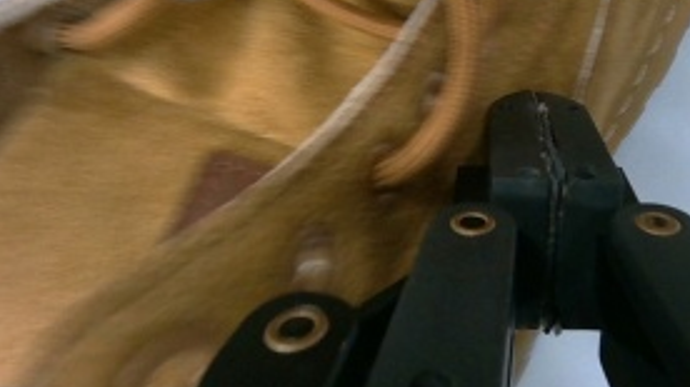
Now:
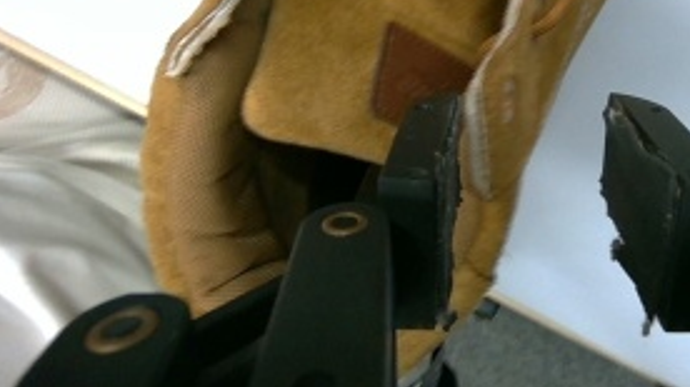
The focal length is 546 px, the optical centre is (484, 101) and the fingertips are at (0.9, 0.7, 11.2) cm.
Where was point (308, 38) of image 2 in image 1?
[30, 195]
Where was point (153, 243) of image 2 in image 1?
out of view
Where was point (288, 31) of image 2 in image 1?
out of view
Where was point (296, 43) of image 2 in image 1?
out of view
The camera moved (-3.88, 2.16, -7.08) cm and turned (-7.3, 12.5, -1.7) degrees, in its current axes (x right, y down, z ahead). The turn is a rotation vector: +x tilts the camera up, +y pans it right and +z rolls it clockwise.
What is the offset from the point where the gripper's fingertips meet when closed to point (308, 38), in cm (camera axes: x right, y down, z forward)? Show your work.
Match in image 1: (30, 195)
Lens distortion: small
Without the rotation = (30, 195) rotated by (7.3, -12.5, 1.7) degrees = (-214, 120)
Disparity in x = -214 - 308 = -522 px
Pixels from centre = -214 - 484 = -698 px
Depth = (focal length · move right - pixels from centre · move ahead) / disparity = (546 · (-3.88) - (-698) · (-7.08)) / (-522) = (-2118.48 - 4941.84) / (-522) = -7060.32 / (-522) = 13.5 cm
Right of the camera = (x - centre x) · depth / focal length = (308 - 484) · 13.5 / 546 = -4.4 cm
Down from the camera = (y - centre y) · depth / focal length = (38 - 101) · 13.5 / 546 = -1.6 cm
Offset = (right, down, depth) - fingertips = (-4.4, -1.6, 13.5) - (0.9, 0.7, 11.2) = (-5.3, -2.3, 2.3) cm
If I closed now, would that point be between the fingertips? no
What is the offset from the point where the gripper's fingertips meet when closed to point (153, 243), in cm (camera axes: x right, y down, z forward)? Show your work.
Match in image 1: out of view, so can't triangulate
Depth by eye ≈ 12.8 cm
Right of the camera = (x - centre x) · depth / focal length = (153 - 484) · 12.8 / 546 = -7.8 cm
Down from the camera = (y - centre y) · depth / focal length = (243 - 101) · 12.8 / 546 = 3.3 cm
Offset = (right, down, depth) - fingertips = (-7.8, 3.3, 12.8) - (0.9, 0.7, 11.2) = (-8.7, 2.6, 1.6) cm
If I closed now, would that point be between the fingertips? no
